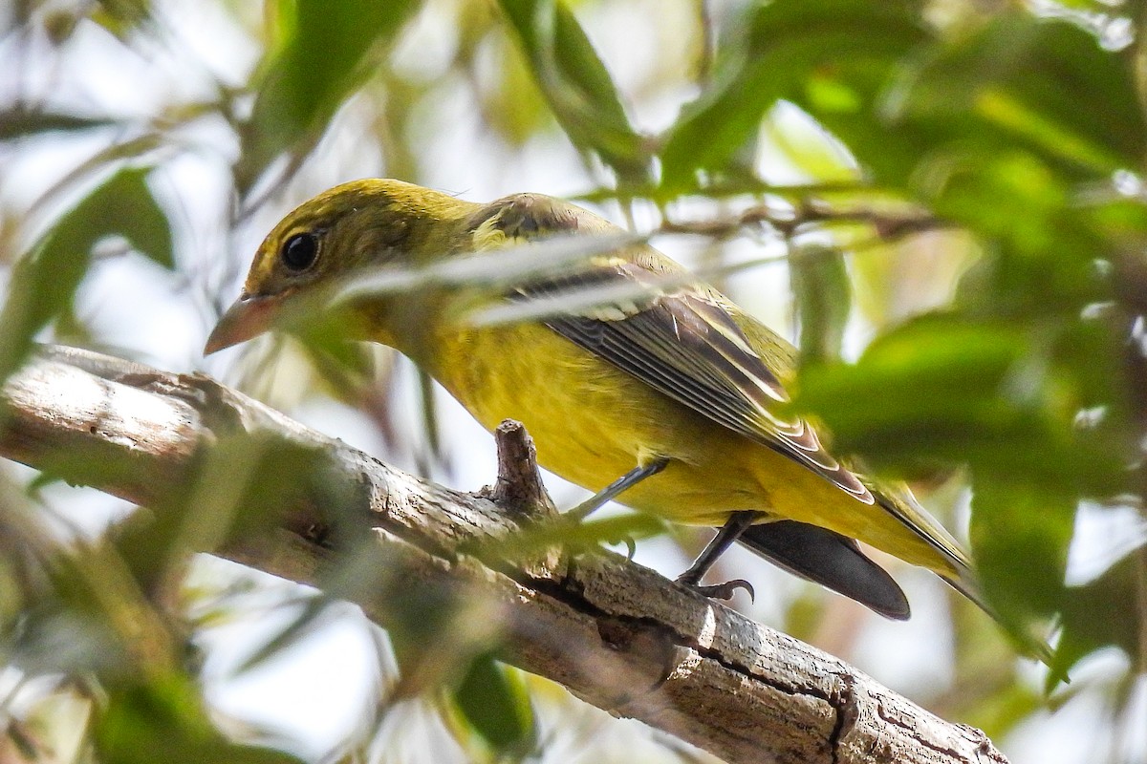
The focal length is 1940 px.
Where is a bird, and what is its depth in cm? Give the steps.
Position in the image: (606, 379)
Endpoints: (291, 213), (984, 603)
Size in the image = sqrt((984 - 291)^2 + (603 - 213)^2) = 795 px
Real size ≈ 15.5 cm
Depth = focal length * real size / size in the image = 1940 * 15.5 / 795 = 37.8 cm
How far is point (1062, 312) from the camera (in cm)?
21.6
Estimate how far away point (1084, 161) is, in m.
0.233
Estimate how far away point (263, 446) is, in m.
0.215
